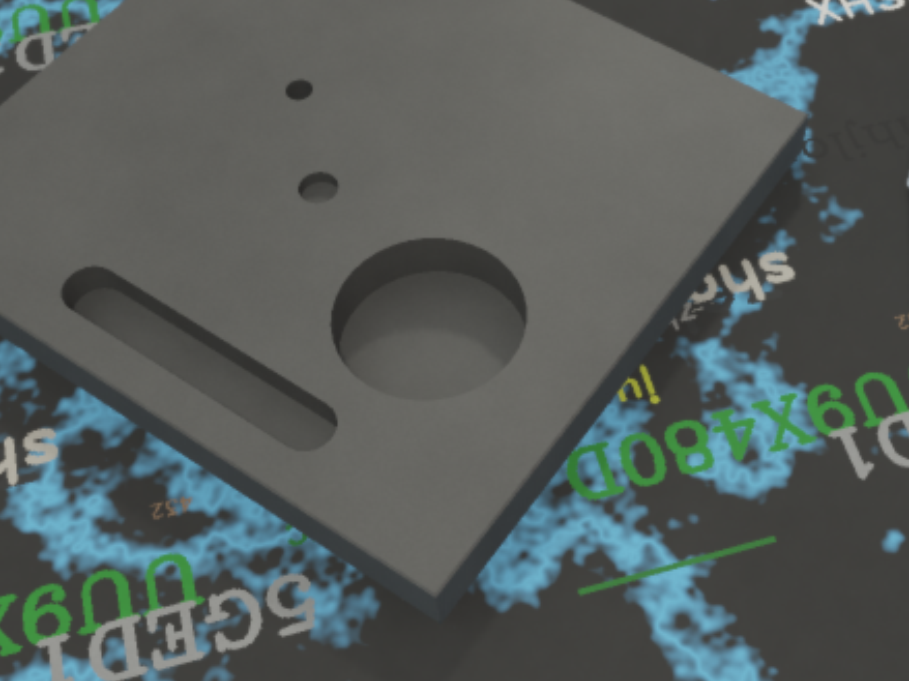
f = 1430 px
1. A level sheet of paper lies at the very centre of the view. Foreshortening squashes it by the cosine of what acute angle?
33 deg.
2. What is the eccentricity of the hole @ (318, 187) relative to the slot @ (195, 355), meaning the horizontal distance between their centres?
0.048 m.
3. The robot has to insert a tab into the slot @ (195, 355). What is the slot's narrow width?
0.012 m.
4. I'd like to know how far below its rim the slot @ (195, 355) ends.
0.008 m.
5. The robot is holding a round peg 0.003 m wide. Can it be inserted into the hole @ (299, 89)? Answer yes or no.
Yes.
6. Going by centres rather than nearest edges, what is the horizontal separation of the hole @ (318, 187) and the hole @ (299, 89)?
0.029 m.
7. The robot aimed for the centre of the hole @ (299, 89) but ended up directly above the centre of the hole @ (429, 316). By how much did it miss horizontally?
0.070 m.
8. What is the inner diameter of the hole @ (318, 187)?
0.009 m.
